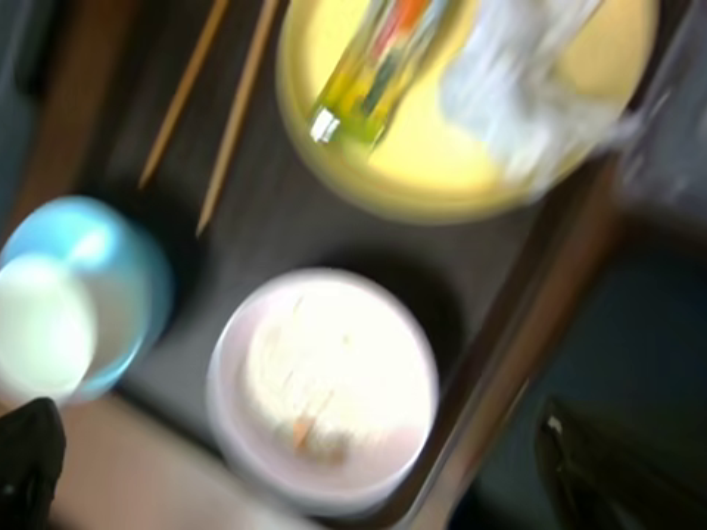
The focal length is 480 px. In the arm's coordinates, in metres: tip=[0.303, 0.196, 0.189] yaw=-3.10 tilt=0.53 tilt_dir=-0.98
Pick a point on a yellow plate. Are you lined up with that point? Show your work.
Yellow plate: at (426, 181)
Going straight down, the gripper lands at: (382, 334)
Error right in the image ≈ 0.023 m
Error up in the image ≈ 0.085 m
Image right, in the arm's axes = (cos(yaw), sin(yaw)) = (cos(-3.10), sin(-3.10)) = (-0.999, -0.042)
Image up, in the arm's axes = (-sin(yaw), cos(yaw)) = (0.042, -0.999)
Move = error right * image right + error up * image up = 0.023 * (-0.999, -0.042) + 0.085 * (0.042, -0.999) = (-0.019, -0.086) m
Goal = tip + move = (0.303, 0.196) + (-0.019, -0.086) = (0.284, 0.110) m
Distance to move = sqrt((-0.019)^2 + (-0.086)^2) = 0.088 m
Lined up (within 0.02 m)? 0.088 >= 0.02, so no
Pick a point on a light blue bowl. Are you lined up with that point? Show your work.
Light blue bowl: at (75, 233)
Going straight down, the gripper lands at: (382, 334)
Error right in the image ≈ -0.209 m
Error up in the image ≈ 0.059 m
Image right, in the arm's axes = (cos(yaw), sin(yaw)) = (cos(-3.10), sin(-3.10)) = (-0.999, -0.042)
Image up, in the arm's axes = (-sin(yaw), cos(yaw)) = (0.042, -0.999)
Move = error right * image right + error up * image up = -0.209 * (-0.999, -0.042) + 0.059 * (0.042, -0.999) = (0.211, -0.050) m
Goal = tip + move = (0.303, 0.196) + (0.211, -0.050) = (0.514, 0.146) m
Distance to move = sqrt(0.211^2 + (-0.050)^2) = 0.217 m
Lined up (within 0.02 m)? 0.217 >= 0.02, so no
